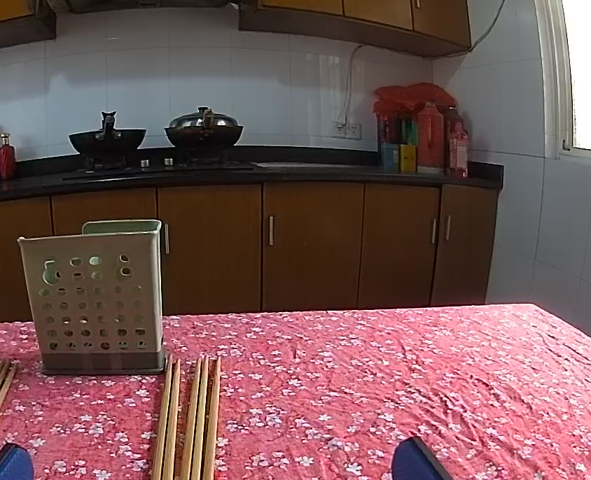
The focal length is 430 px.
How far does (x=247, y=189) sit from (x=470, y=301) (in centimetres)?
120.7

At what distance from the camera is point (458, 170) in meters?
1.905

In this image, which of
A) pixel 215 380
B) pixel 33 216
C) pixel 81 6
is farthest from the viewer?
pixel 81 6

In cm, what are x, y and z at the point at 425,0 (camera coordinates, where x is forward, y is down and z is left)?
(183.8, -119.7, -68.2)

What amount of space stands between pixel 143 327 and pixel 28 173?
1750 millimetres

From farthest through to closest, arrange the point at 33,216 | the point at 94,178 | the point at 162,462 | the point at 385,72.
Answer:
the point at 385,72 → the point at 94,178 → the point at 33,216 → the point at 162,462

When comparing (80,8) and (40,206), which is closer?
(40,206)

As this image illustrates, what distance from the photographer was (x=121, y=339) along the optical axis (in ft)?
1.223

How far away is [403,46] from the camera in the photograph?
6.906 ft

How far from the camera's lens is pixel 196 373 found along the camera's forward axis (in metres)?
0.384

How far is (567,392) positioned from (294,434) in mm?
319

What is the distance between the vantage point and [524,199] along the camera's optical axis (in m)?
1.766

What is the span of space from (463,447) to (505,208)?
183.2 centimetres

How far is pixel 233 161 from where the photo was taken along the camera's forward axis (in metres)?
1.841

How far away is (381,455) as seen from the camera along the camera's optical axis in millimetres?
288

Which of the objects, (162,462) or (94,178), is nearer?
(162,462)

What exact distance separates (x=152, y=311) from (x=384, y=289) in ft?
4.963

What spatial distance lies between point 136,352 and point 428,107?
1.910 meters

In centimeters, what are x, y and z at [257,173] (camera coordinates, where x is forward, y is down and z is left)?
(152.9, -23.7, 13.0)

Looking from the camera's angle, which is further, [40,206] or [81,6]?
[81,6]

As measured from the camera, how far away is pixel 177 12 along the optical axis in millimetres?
1831

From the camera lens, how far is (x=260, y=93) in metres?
2.030

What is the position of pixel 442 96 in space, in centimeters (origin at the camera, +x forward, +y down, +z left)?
(210.3, -77.1, -78.9)
